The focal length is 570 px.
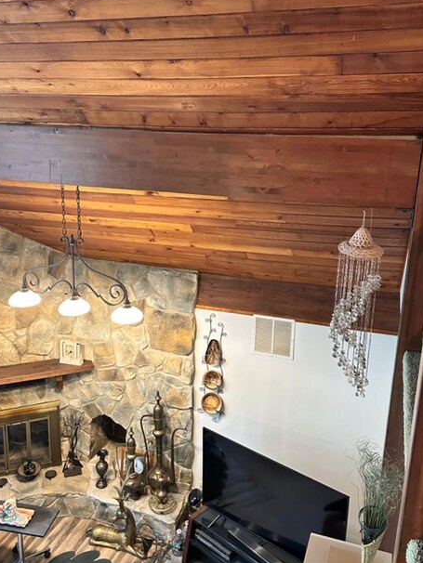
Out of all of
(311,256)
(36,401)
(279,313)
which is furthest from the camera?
(36,401)

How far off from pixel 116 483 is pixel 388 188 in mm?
3885

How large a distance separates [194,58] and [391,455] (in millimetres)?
2542

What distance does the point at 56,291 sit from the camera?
5.08m

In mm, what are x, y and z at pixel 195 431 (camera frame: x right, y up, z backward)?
(-143, -1322, -5037)

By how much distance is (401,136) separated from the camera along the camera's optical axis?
239 centimetres

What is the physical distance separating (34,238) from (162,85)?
2875 millimetres

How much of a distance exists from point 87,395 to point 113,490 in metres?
0.87

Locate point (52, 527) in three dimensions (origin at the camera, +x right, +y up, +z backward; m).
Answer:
(-1.42, -2.18, -5.04)

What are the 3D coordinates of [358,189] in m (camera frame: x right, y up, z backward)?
(0.63, 0.40, -2.46)

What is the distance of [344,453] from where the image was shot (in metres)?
4.33

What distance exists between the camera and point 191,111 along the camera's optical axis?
2542 millimetres

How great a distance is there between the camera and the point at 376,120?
2.33m

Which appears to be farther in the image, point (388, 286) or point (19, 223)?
point (19, 223)

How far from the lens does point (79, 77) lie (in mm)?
2492

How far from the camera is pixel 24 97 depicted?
2.75 m

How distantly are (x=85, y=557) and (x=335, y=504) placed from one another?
84.3 inches

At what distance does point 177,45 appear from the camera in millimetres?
2155

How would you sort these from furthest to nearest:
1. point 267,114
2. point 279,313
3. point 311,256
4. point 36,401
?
point 36,401
point 279,313
point 311,256
point 267,114

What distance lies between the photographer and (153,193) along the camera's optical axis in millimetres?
3383

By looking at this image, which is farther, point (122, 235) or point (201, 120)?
point (122, 235)

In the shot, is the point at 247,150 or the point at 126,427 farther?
the point at 126,427

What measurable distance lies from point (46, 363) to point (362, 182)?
3.68 meters
